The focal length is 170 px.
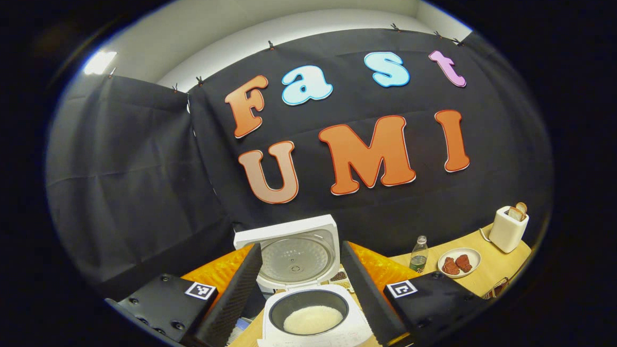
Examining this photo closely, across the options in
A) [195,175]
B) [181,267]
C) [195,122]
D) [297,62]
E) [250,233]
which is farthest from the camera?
[195,122]

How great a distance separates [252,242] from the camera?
1.083 feet

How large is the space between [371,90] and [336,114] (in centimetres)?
19.5

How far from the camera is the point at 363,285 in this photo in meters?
0.081

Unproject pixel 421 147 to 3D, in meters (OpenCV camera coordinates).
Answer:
(0.456, -0.121, 0.566)

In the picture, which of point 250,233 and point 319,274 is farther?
point 319,274

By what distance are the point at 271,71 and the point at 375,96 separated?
1.840 feet

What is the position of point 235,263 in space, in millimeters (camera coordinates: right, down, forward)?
(-53, 76, 100)

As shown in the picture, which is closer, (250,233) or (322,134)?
(250,233)

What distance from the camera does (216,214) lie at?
85.7 cm

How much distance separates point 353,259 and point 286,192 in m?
0.705

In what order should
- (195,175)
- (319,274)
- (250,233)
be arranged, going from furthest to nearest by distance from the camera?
(195,175) → (319,274) → (250,233)

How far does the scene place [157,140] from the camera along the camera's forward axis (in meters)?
0.594

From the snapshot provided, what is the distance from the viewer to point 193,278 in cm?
6.8

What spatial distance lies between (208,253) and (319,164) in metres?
0.746

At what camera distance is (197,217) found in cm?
70.0

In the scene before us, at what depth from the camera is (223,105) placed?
2.829 ft

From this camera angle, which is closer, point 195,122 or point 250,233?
point 250,233

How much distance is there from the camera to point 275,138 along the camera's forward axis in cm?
77.3

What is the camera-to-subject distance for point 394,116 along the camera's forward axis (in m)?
0.583

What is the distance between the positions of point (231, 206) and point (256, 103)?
70.3 centimetres

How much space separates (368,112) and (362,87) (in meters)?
0.134

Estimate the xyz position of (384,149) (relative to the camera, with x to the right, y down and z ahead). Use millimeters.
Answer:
(304, -109, 619)
